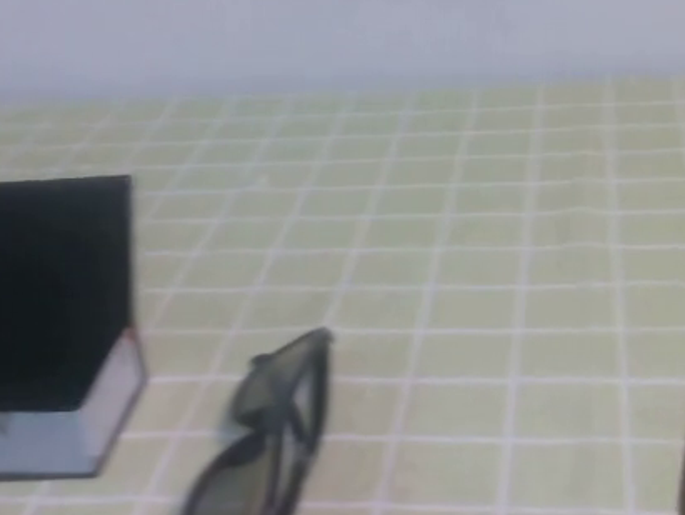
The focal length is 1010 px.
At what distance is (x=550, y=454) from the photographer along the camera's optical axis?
41.0 centimetres

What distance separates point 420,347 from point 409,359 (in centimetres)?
1.1

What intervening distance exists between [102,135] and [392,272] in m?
0.307

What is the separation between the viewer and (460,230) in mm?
564

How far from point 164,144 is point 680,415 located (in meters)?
0.428

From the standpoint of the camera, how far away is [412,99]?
28.78 inches

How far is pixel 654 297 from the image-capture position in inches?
19.12

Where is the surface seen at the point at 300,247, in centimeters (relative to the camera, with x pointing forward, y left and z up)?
(57.3, 2.4, 0.6)

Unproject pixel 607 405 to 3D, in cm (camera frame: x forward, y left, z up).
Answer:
(42.9, -11.3, -6.4)

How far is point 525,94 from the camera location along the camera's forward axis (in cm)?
71.1

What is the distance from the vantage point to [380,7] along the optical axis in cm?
72.0

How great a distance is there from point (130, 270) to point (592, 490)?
0.733ft

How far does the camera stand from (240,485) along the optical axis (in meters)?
0.416

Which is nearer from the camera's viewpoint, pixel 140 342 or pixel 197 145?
pixel 140 342

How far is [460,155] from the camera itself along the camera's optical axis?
0.644 meters

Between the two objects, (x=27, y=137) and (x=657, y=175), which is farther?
(x=27, y=137)

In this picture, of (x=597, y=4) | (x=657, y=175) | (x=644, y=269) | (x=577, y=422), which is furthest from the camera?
(x=597, y=4)

